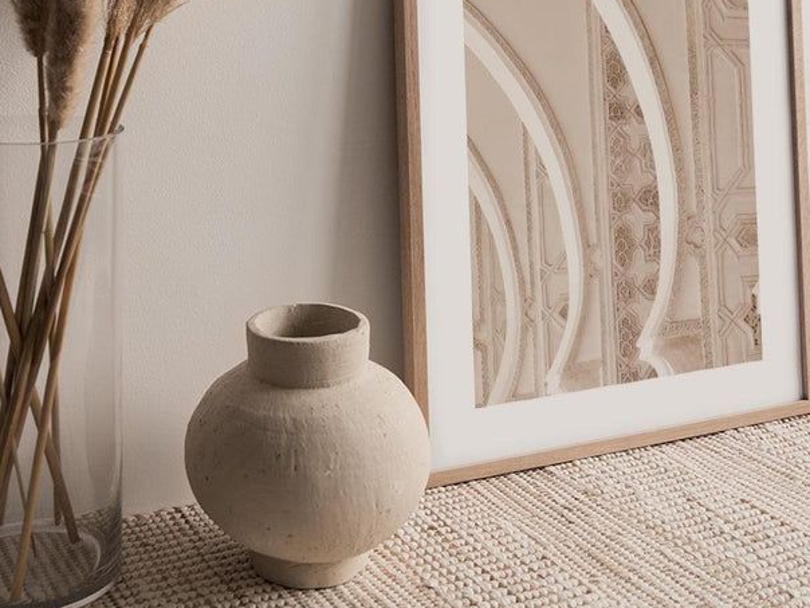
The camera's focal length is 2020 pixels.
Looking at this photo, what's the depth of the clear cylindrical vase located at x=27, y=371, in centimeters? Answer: 118.8 centimeters
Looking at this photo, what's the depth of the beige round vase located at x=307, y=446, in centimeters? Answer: 117.0 centimeters
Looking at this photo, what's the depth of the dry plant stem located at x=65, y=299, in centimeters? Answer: 119.8 centimeters
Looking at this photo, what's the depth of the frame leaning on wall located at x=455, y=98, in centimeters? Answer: 137.1 centimeters
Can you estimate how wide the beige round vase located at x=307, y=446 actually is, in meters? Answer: 0.142 meters
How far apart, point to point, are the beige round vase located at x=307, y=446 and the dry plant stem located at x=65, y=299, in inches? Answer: 6.6 inches
